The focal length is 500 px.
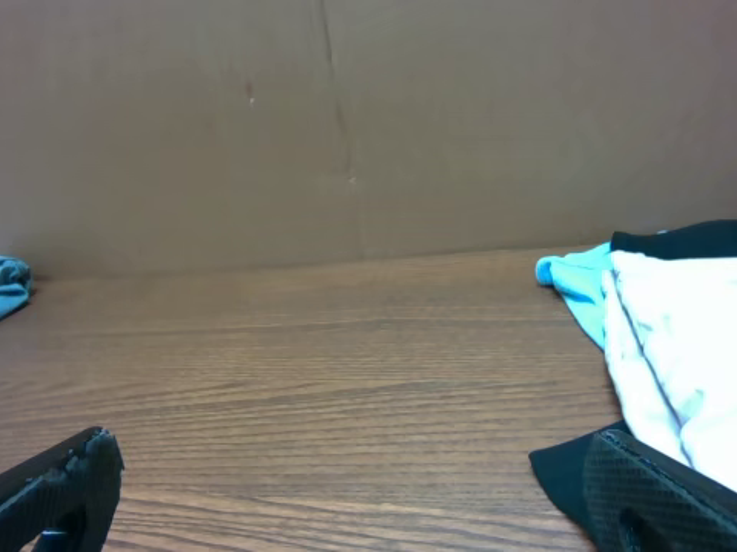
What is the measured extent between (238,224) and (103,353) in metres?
0.229

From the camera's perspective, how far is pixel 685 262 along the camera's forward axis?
1.522ft

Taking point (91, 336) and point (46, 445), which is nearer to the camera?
point (46, 445)

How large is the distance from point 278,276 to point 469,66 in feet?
1.101

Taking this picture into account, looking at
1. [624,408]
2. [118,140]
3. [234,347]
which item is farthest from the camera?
[118,140]

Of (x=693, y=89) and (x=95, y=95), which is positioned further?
(x=95, y=95)

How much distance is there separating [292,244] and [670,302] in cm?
43.2

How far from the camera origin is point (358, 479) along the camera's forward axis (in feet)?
1.079

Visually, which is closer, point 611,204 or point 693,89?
point 693,89

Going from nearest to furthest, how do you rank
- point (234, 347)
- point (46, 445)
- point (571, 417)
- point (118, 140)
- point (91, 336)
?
point (571, 417) → point (46, 445) → point (234, 347) → point (91, 336) → point (118, 140)

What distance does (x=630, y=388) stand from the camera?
1.106 feet

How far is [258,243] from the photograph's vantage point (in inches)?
26.15

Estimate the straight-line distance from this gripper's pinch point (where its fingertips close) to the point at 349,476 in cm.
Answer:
25.8

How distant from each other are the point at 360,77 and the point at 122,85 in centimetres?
28.7

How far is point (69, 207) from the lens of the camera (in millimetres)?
679

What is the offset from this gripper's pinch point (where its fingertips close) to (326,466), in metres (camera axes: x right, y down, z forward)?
(-0.026, 0.097, 0.247)

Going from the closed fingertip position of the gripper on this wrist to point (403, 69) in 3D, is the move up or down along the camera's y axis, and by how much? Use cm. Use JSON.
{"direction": "up", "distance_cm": 25.5}

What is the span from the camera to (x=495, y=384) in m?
0.397

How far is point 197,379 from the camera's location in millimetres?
458

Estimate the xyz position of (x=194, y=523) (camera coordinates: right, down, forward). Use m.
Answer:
(-0.111, 0.158, 0.312)

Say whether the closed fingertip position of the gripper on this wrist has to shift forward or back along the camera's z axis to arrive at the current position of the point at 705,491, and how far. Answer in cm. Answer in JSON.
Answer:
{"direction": "back", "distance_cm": 2.6}

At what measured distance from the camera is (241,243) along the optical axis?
668 millimetres

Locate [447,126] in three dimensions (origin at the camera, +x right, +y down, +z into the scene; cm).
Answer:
(8.8, -16.7, 55.7)

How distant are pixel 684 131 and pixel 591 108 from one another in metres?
0.099

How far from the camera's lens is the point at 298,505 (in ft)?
1.036

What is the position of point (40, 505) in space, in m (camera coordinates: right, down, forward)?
(-0.048, 0.033, 0.070)

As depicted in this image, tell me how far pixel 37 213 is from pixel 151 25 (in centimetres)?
33.7
